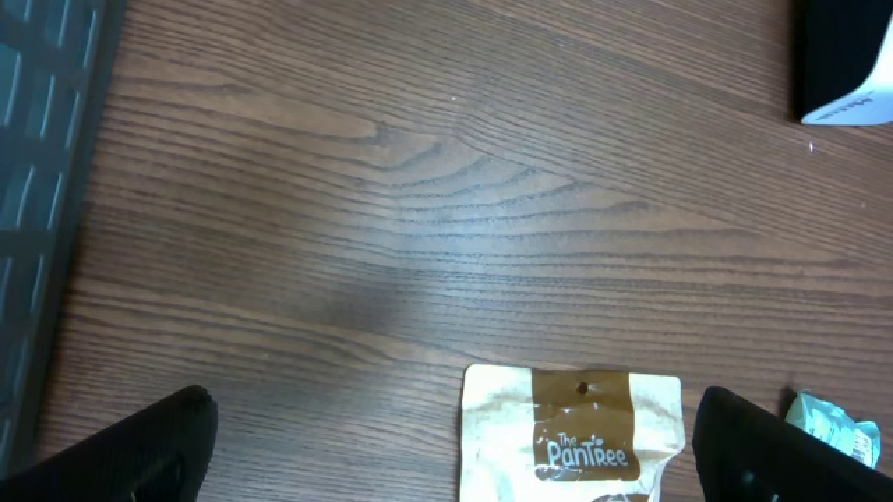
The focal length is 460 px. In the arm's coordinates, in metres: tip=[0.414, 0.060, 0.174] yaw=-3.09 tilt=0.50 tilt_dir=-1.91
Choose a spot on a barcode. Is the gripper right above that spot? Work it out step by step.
Barcode: at (863, 441)
Where the gripper would land: (382, 309)
Offset right in the picture: about 0.346 m
Offset up in the picture: about -0.097 m
Picture right, in the arm's axes = (cos(yaw), sin(yaw)) = (cos(-3.09), sin(-3.09)) = (-0.999, -0.052)
Picture up, in the arm's axes = (-sin(yaw), cos(yaw)) = (0.052, -0.999)
Move = offset right * picture right + offset up * picture up = 0.346 * (-0.999, -0.052) + (-0.097) * (0.052, -0.999) = (-0.351, 0.079) m
Target = tip + move = (0.414, 0.060) + (-0.351, 0.079) = (0.063, 0.139) m
Distance to move = sqrt((-0.351)^2 + 0.079^2) = 0.360 m
Lined up (within 0.02 m)? 0.360 >= 0.02, so no
